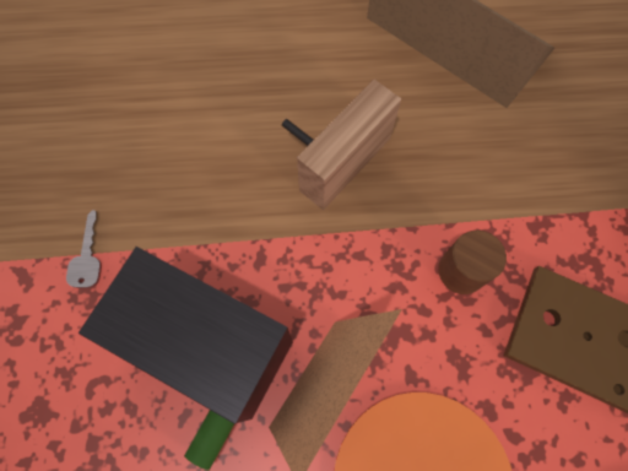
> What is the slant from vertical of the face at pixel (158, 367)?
90°
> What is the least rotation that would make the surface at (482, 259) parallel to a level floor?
0°
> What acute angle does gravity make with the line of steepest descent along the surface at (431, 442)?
90°
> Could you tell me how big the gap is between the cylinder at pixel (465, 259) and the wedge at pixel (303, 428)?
2.4 inches
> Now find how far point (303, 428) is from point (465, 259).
5.2 inches
